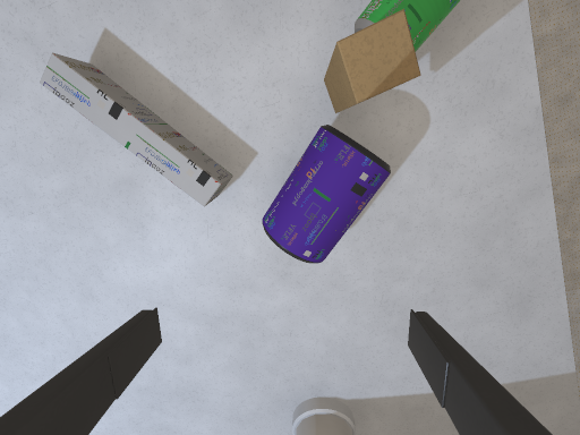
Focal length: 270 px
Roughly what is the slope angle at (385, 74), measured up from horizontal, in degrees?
0°
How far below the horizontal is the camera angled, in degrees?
71°
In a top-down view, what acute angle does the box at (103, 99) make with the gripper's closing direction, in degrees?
41°
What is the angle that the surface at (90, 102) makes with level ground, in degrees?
0°
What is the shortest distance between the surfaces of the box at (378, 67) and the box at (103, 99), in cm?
12.3 centimeters
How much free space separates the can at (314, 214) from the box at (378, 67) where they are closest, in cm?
1.4 centimeters
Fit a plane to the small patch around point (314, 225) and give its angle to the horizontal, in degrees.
3°
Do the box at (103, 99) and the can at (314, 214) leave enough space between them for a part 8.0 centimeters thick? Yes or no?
no
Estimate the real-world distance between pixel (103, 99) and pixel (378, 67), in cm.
22.7 centimeters
